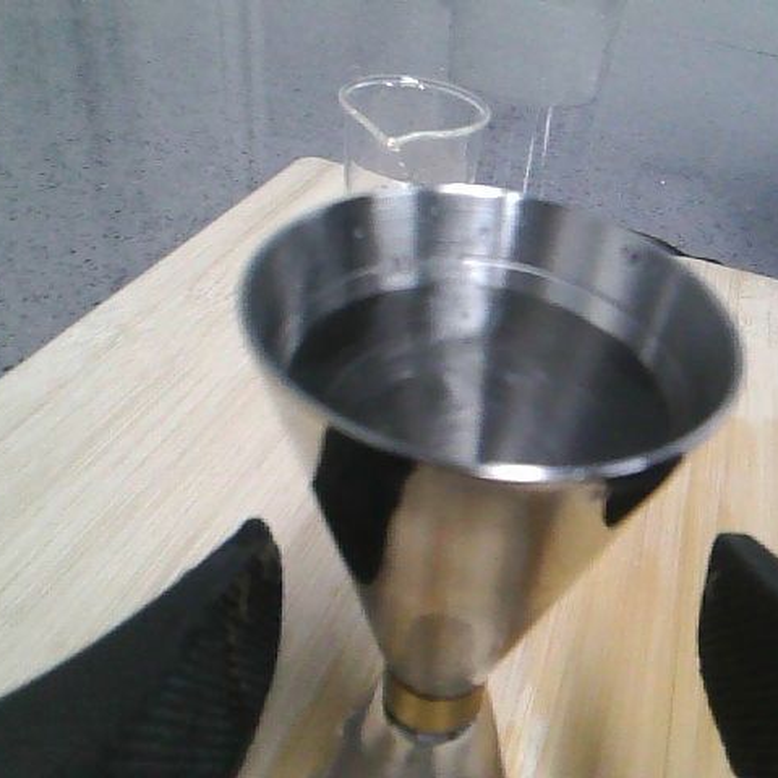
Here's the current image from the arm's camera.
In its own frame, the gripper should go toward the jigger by 0.0 inches left and 1.5 inches up.
